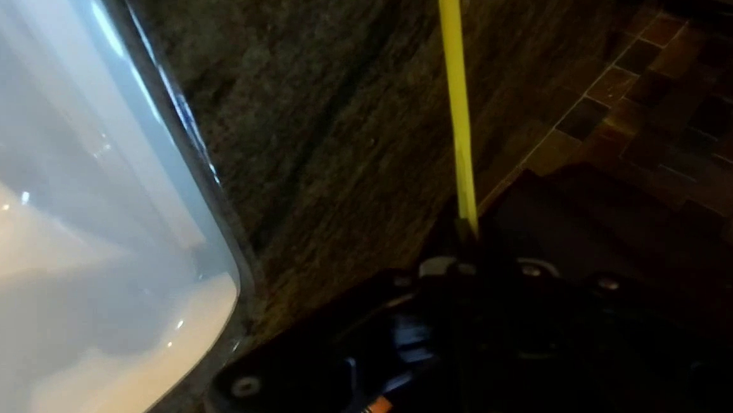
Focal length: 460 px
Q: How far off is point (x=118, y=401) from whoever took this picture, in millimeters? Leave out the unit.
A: 304
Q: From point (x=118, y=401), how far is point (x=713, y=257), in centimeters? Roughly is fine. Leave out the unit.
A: 59
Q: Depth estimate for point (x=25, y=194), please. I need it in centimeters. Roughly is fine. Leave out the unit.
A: 35
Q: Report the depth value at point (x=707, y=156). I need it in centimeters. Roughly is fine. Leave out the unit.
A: 61
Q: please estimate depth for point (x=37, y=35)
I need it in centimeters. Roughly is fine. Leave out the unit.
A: 18
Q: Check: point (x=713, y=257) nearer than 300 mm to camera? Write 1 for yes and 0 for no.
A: 0
